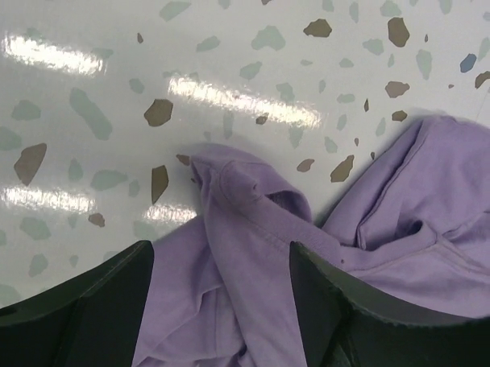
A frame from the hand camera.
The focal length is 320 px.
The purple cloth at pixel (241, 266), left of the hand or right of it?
right

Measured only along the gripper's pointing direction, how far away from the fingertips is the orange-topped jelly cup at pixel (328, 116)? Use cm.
Can't see any orange-topped jelly cup.

